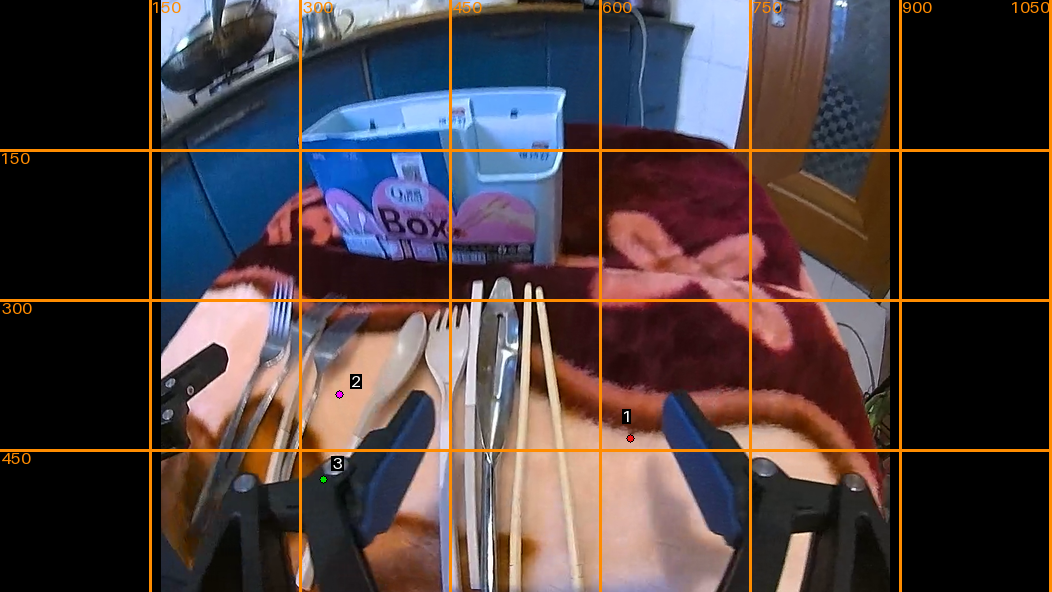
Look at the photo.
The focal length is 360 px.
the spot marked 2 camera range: 17.9 centimetres.
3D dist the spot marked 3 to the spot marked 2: 13.0 centimetres.
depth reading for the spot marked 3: 6.5 centimetres.
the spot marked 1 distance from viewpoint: 15.0 centimetres.
